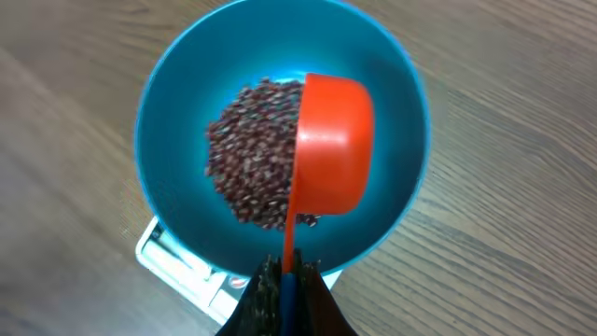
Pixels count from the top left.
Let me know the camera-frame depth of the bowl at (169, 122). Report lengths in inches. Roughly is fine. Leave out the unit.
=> 8
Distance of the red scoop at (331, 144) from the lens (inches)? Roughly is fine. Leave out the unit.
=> 5
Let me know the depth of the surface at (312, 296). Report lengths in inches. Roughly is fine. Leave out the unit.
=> 3
